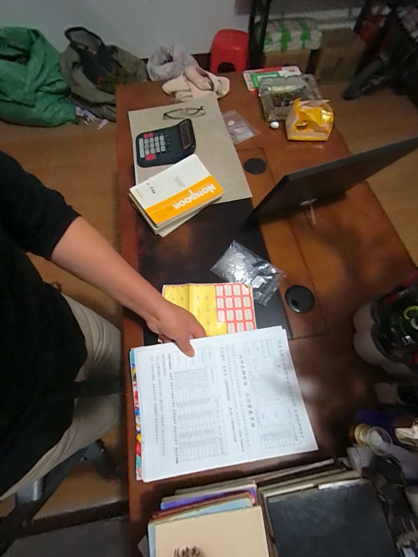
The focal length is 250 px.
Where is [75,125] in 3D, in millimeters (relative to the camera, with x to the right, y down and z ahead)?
(-941, -1076, 1728)

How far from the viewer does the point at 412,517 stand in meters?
0.329

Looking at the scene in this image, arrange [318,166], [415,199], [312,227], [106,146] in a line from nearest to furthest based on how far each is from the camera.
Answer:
[318,166], [312,227], [415,199], [106,146]

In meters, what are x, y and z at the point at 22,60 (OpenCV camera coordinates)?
(-1.140, -1.333, 1.505)

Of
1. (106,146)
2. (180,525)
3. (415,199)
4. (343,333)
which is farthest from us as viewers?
(106,146)

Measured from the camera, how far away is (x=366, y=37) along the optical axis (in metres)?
1.624

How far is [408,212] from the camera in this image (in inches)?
61.90

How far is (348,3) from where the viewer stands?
147.2 cm

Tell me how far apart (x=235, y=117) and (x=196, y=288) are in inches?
24.31

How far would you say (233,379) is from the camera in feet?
1.545

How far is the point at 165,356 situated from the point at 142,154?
58.1cm

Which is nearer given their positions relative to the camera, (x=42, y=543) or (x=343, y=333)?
(x=343, y=333)

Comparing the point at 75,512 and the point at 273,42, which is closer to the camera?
the point at 75,512

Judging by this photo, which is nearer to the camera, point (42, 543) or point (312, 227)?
point (312, 227)

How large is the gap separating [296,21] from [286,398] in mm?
2375

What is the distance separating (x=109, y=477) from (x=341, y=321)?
112.2cm

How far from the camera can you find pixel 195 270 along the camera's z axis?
58.8 cm

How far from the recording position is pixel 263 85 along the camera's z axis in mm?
803

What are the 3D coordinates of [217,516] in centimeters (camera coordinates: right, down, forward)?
(1.1, 31.2, 32.2)

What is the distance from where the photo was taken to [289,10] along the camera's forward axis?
5.381 feet

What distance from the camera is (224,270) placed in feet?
1.891

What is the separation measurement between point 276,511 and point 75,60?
2.247 metres

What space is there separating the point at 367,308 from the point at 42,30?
7.290 ft
